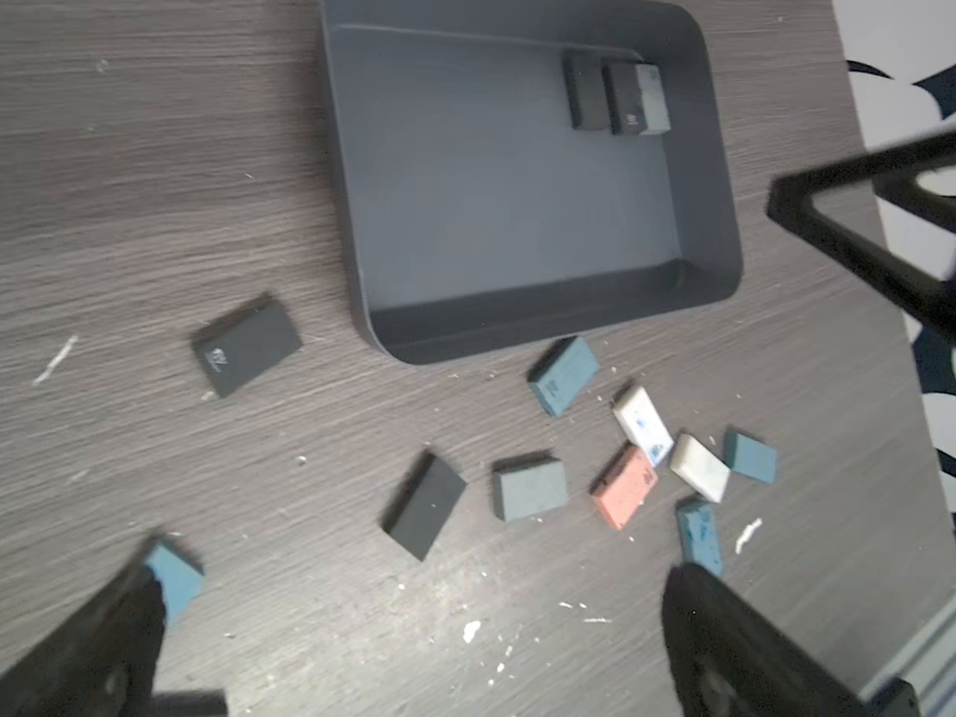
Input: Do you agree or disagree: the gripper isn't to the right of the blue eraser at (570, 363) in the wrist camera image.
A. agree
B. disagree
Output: A
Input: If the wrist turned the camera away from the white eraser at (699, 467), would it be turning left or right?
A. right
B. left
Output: B
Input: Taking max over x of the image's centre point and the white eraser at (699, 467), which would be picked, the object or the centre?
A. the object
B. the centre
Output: A
